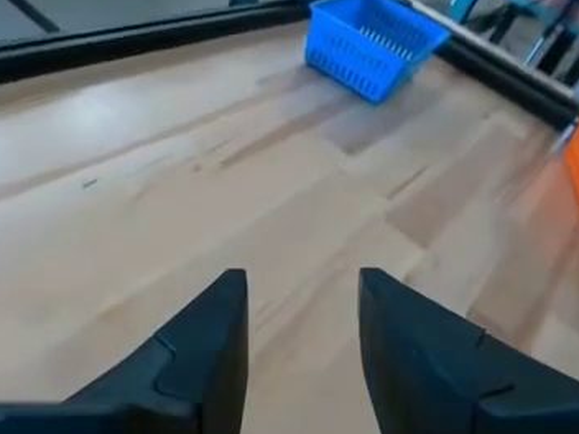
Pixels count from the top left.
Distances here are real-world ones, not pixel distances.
(1) How far from point 477,332 is point 530,270?
Solution: 363mm
(2) How much distance lies between point 500,178 and point 79,13, point to point?
Solution: 2196mm
(3) Along the viewing direction, how far away is point 500,178?
Solution: 502mm
(4) Looking at this photo, is point 275,339 farther from the camera than point 477,332?
Solution: yes
(5) Do you think point 79,13 or point 530,270 is closer to the camera?
Solution: point 530,270
